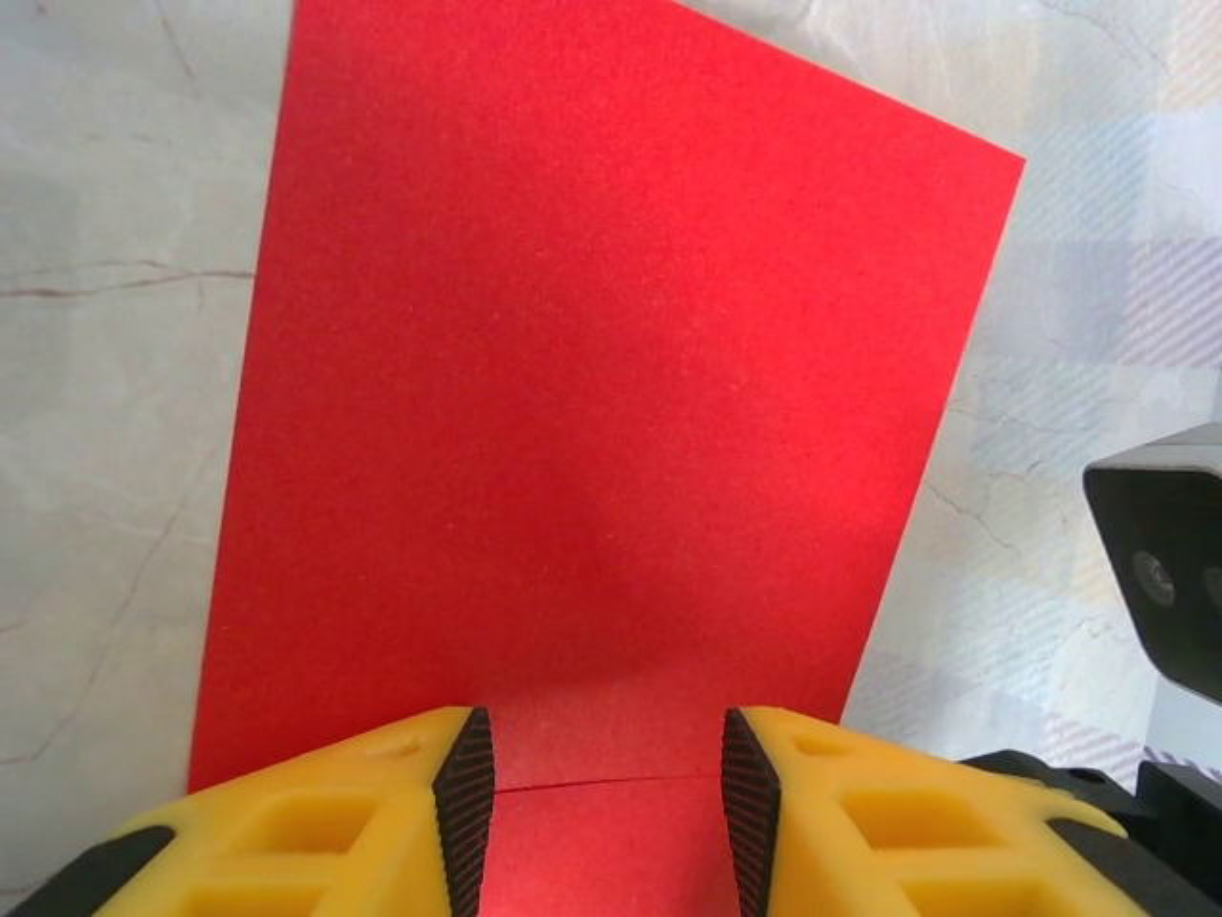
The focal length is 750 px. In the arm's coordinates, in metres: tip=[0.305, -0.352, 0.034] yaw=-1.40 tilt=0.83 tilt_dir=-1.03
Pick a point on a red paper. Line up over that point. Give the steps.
Red paper: pixel (617, 291)
Going straight down, the gripper lands at: (538, 708)
Offset right in the picture ≈ 0.014 m
Offset up in the picture ≈ 0.055 m
Picture right, in the arm's axes = (cos(yaw), sin(yaw)) = (cos(-1.40), sin(-1.40)) = (0.170, -0.985)
Picture up, in the arm's axes = (-sin(yaw), cos(yaw)) = (0.985, 0.170)
Move = offset right × picture right + offset up × picture up = 0.014 × (0.170, -0.985) + 0.055 × (0.985, 0.170) = (0.057, -0.004) m
Target = tip + move = (0.305, -0.352) + (0.057, -0.004) = (0.362, -0.356) m
Length of the move = √(0.057² + (-0.004)²) = 0.057 m
Lined up before the move (within 0.02 m)? 0.057 ≥ 0.02, so no
